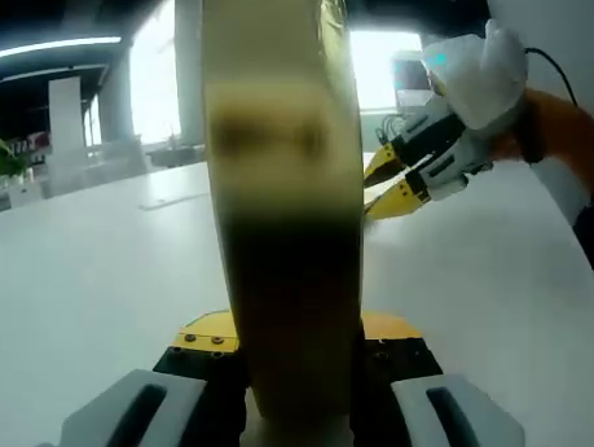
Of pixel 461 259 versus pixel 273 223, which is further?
pixel 461 259

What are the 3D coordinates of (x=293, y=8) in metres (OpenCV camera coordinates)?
(-0.001, -0.051, 0.051)

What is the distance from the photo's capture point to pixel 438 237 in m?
0.245

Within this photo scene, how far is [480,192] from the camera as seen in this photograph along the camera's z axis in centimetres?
37.3

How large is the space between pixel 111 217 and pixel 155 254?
275 mm

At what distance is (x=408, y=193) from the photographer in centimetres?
22.6

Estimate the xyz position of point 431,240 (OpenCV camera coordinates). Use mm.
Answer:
(130, 18, 243)

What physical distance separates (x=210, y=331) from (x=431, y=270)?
16.8cm

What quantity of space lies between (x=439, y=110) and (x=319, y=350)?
222 mm

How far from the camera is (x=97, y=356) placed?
0.116 m

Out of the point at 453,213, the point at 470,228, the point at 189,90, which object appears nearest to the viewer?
the point at 470,228

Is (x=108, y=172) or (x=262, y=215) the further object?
(x=108, y=172)

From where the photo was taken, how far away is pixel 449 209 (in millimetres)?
320

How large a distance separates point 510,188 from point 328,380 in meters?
0.480

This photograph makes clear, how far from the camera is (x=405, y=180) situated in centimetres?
22.7

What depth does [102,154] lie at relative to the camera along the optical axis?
2.890 ft

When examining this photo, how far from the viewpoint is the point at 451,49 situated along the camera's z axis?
5.58 inches

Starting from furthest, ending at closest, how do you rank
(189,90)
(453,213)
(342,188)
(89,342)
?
(189,90) > (453,213) > (89,342) > (342,188)

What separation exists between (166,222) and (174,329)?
0.923 ft

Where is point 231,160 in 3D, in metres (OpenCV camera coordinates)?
(-0.015, -0.014, 0.061)

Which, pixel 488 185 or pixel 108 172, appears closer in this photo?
pixel 488 185

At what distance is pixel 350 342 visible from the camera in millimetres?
78

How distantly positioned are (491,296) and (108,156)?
120.8cm
